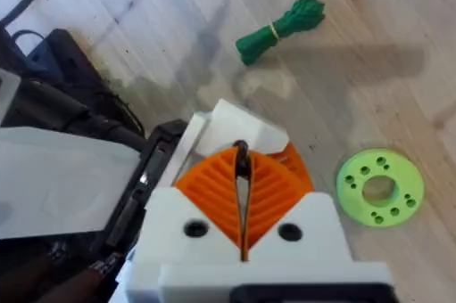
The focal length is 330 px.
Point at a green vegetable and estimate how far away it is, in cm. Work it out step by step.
Pixel: (282, 27)
Edge pixels: (239, 53), (323, 3)
Span in pixels = √((323 − 239)² + (53 − 3)²) = 98 px
True span ≈ 9.7 cm
Depth = focal length × true span / span in pixels = 330 × 9.7 / 98 = 32.7 cm
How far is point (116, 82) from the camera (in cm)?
41.1
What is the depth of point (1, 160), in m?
0.142
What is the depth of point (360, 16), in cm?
34.0
